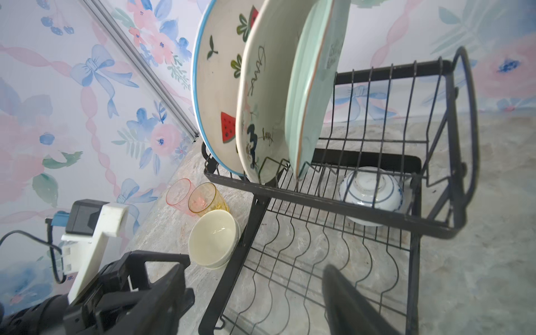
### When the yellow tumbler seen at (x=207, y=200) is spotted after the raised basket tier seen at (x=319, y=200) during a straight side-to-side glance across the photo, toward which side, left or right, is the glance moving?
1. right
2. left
2.

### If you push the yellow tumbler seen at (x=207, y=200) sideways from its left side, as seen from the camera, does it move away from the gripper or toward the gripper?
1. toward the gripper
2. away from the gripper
1.

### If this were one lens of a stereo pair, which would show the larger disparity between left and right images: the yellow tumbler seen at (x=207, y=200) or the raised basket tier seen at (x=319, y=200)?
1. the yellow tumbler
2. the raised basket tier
2.

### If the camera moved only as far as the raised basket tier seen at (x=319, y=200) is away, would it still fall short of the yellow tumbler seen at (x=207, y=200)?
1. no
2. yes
2.

